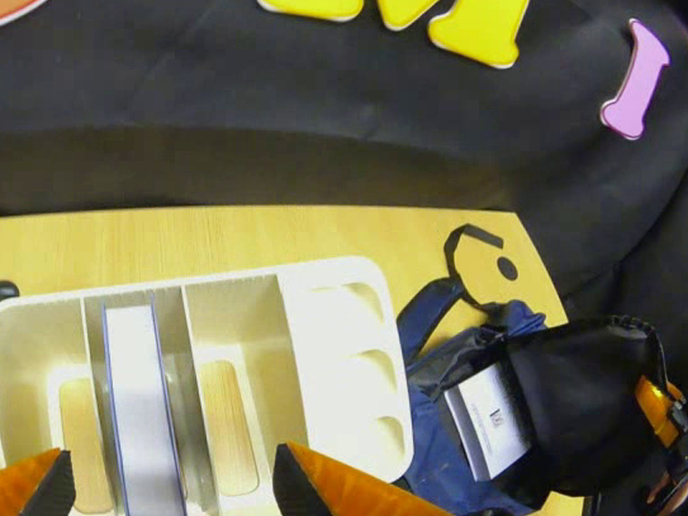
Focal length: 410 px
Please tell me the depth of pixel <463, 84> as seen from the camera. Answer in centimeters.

approximately 48.0 centimetres

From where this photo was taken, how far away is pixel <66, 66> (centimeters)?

approximately 28.9 centimetres

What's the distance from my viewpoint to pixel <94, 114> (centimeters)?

approximately 35.2 centimetres

